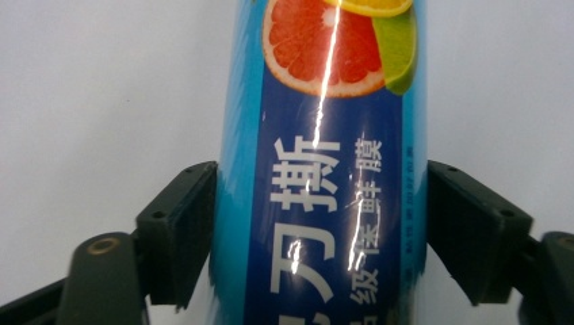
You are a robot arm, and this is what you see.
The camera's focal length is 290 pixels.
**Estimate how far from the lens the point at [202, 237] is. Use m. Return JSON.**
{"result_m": 0.081}

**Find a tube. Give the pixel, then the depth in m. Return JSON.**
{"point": [325, 102], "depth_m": 0.064}

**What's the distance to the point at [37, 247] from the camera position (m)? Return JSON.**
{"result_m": 0.124}

